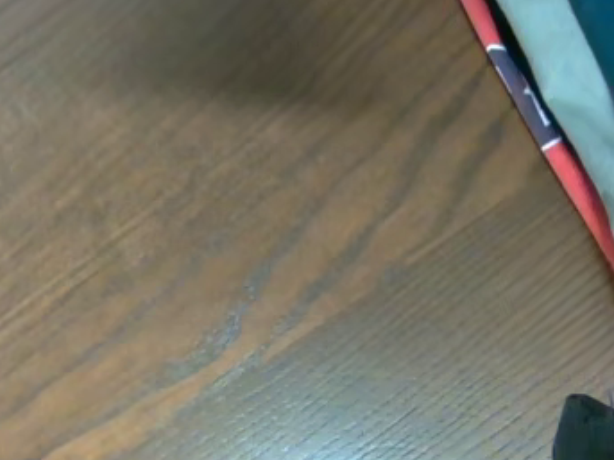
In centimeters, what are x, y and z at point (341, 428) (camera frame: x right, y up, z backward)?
(1.4, -8.7, -25.4)

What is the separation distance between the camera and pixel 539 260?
0.826 feet

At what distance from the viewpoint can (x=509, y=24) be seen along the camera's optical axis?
221mm

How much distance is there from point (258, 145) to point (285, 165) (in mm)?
16

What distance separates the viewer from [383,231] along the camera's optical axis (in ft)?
0.846

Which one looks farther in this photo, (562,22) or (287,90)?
(287,90)

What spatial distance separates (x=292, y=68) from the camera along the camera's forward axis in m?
0.266

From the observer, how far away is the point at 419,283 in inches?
10.06

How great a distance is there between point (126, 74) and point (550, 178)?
19.8 centimetres

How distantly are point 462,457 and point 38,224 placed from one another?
0.722 feet

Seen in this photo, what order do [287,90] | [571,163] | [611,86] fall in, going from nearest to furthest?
[611,86], [571,163], [287,90]

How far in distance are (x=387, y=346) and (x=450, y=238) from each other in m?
0.054

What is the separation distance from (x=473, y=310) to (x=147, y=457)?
16.0 cm

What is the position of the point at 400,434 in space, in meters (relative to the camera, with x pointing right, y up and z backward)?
(0.040, -0.088, -0.252)

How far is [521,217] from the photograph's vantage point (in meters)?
0.254

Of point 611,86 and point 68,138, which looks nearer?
point 611,86

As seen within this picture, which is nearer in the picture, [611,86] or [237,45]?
[611,86]

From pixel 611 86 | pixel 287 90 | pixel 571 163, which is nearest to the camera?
pixel 611 86

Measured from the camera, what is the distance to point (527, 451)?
24.7 centimetres

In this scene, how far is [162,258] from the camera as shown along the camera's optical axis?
0.872ft

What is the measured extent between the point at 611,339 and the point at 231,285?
0.529 feet

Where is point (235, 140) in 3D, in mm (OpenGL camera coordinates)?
(-33, 41, -266)

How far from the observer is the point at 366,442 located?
253 mm
